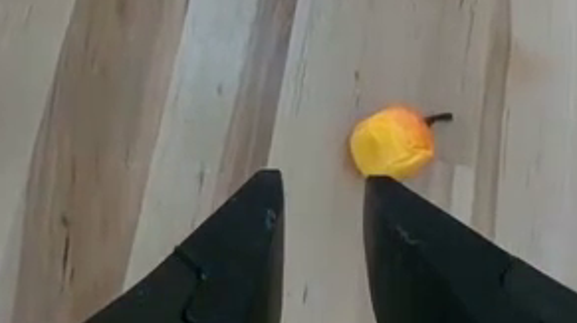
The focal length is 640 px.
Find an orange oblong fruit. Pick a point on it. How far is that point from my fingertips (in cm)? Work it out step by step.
Where the fingertips would meet: pixel (323, 213), depth ≈ 11.0 cm
Orange oblong fruit: pixel (393, 141), depth ≈ 24.4 cm
Forward = object depth - fingertip depth = 24.4 - 11.0 = 13.4 cm
Right of the fingertips ≈ 3.9 cm
Down from the fingertips ≈ -0.4 cm
Total distance = sqrt(forward^2 + right^2 + down^2) = sqrt(13.4^2 + 3.9^2 + (-0.4)^2) = 14.0 cm
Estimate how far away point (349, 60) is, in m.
0.274
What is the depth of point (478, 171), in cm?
27.3
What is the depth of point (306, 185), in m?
0.258
